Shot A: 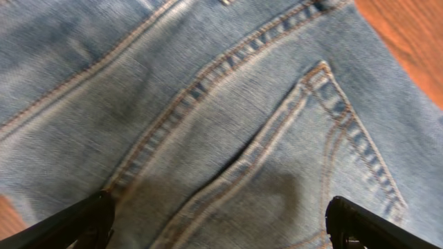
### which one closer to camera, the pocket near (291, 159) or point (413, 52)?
The pocket near (291, 159), by the look of it.

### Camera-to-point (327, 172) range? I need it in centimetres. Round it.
Around 15 centimetres.

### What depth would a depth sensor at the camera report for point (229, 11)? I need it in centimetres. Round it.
Estimated at 14 centimetres.

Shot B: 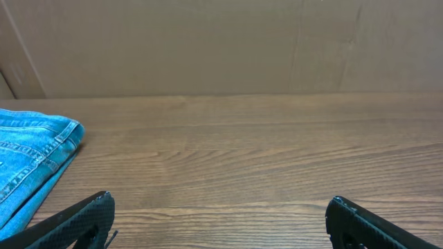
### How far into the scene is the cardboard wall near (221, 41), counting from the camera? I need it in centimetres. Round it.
Looks like 55 centimetres.

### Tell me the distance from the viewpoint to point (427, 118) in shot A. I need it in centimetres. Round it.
It's roughly 17 centimetres from the lens.

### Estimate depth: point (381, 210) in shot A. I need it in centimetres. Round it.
Point (381, 210) in shot A sits about 16 centimetres away.

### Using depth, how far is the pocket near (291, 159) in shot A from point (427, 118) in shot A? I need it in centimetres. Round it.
I get 12 centimetres.

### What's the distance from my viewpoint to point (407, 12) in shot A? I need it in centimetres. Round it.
The depth is 17 centimetres.

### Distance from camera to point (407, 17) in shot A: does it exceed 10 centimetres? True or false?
True

